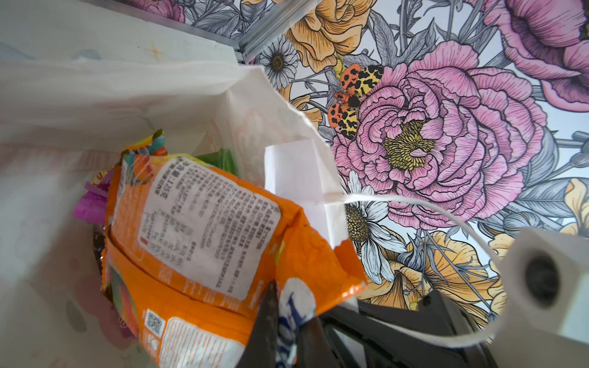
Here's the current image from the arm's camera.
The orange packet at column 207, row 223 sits 10.9 cm from the camera.
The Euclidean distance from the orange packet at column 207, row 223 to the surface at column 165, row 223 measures 2.7 cm.
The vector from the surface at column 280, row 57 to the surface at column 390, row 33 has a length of 26.4 cm.
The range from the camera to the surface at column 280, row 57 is 54.9 cm.
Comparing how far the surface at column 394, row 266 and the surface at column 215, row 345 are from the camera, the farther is the surface at column 394, row 266.
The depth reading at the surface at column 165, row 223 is 11.5 cm.
